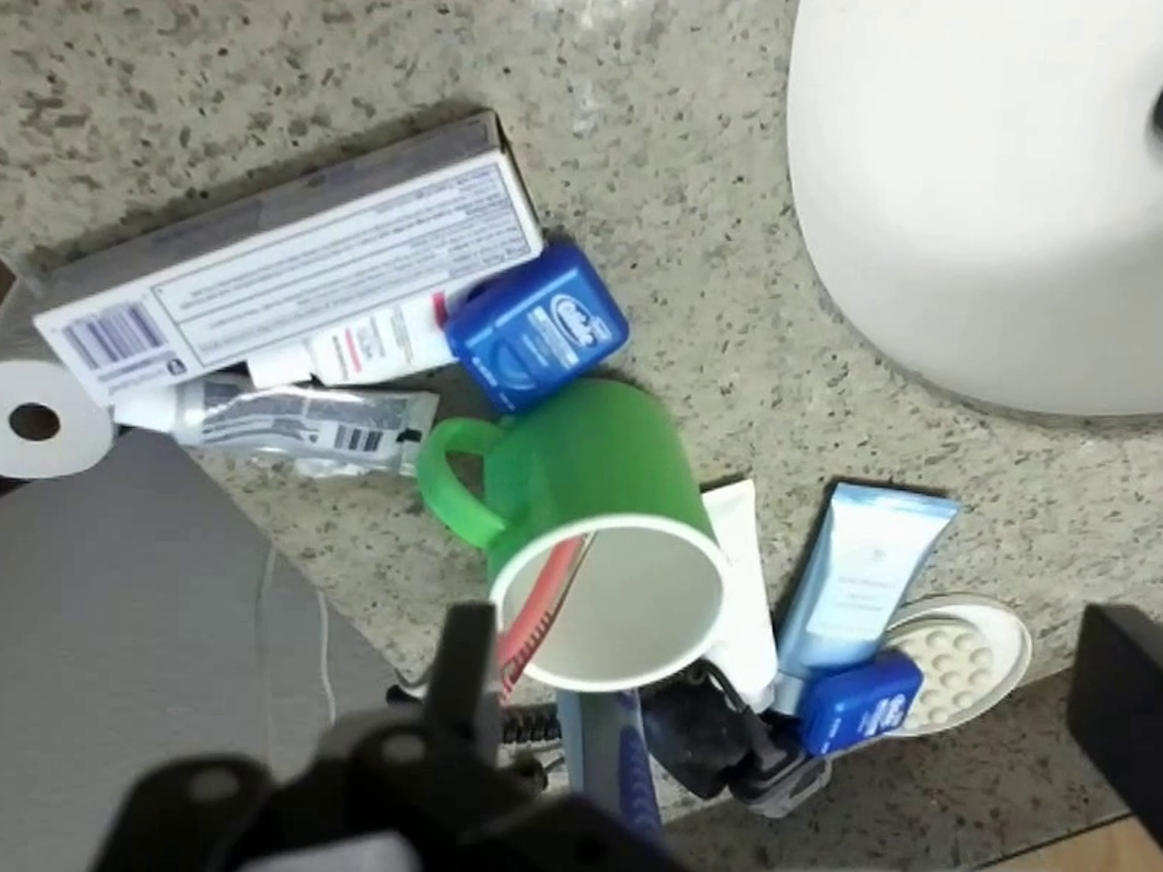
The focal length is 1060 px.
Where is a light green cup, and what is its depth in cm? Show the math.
Position in the image: (582, 457)
Edges: (530, 413), (634, 686)
Apparent size = √((634 - 530)² + (686 - 413)²) = 292 px
Physical size ≈ 9.7 cm
Distance from the camera = focal length × physical size / apparent size = 1060 × 9.7 / 292 = 35.2 cm
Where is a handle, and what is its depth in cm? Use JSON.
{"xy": [466, 436], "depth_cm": 34.2}
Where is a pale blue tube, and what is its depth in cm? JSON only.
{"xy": [880, 530], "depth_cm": 43.0}
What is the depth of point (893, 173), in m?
0.34
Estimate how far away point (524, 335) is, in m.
0.33
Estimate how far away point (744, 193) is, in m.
0.34
